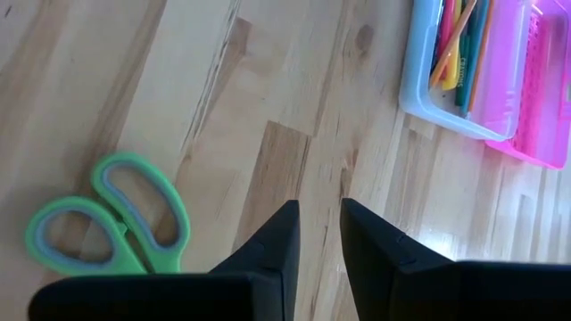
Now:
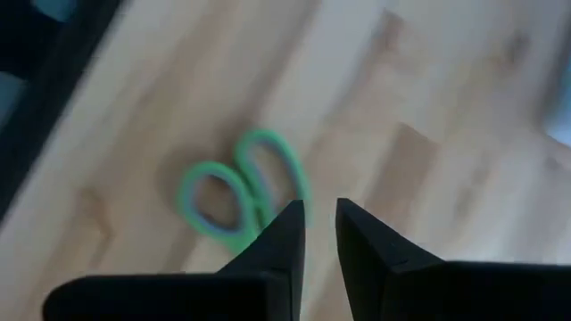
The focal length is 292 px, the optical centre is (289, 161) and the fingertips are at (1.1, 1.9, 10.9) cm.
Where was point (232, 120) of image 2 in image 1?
[83, 147]
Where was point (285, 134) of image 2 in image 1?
[148, 153]
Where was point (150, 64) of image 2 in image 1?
out of view
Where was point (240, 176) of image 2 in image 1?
[102, 204]
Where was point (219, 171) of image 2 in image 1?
[76, 205]
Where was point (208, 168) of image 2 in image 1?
[62, 205]
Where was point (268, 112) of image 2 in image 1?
[125, 133]
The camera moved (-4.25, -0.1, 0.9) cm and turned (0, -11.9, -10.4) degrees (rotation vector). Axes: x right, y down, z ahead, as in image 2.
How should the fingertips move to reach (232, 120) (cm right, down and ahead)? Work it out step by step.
In image 1: (83, 147)
Lens distortion: small
Without the rotation = (83, 147) rotated by (0, 11.9, 10.4) degrees = (168, 121)
Parallax in x = 168 − 232 = -64 px
Pixels from centre = 168 − 289 = -121 px
Depth = (focal length × move right − pixels from centre × move ahead) / parallax = (292 × (-4.25) − (-121) × 0.9) / (-64) = (-1241 − (-108.9)) / (-64) = -1132.1 / (-64) = 17.7 cm
Right of the camera = (x − centre x) × depth / focal length = (232 − 289) × 17.7 / 292 = -3.5 cm
Down from the camera = (y − centre y) × depth / focal length = (120 − 161) × 17.7 / 292 = -2.5 cm
From the fingertips = (right, down, depth) − fingertips = (-3.5, -2.5, 17.7) − (1.1, 1.9, 10.9) = (-4.6, -4.4, 6.8) cm
Would the fingertips close on that exact spot? no
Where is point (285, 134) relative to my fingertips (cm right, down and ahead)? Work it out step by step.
In image 1: (148, 153)
Lens distortion: small
Without the rotation = (148, 153) rotated by (0, 11.9, 10.4) degrees = (220, 135)
Parallax in x = 220 − 285 = -65 px
Pixels from centre = 220 − 289 = -69 px
Depth = (focal length × move right − pixels from centre × move ahead) / parallax = (292 × (-4.25) − (-69) × 0.9) / (-65) = (-1241 − (-62.1)) / (-65) = -1178.9 / (-65) = 18.1 cm
Right of the camera = (x − centre x) × depth / focal length = (285 − 289) × 18.1 / 292 = -0.2 cm
Down from the camera = (y − centre y) × depth / focal length = (134 − 161) × 18.1 / 292 = -1.7 cm
From the fingertips = (right, down, depth) − fingertips = (-0.2, -1.7, 18.1) − (1.1, 1.9, 10.9) = (-1.3, -3.6, 7.2) cm
Would the fingertips close on that exact spot? no
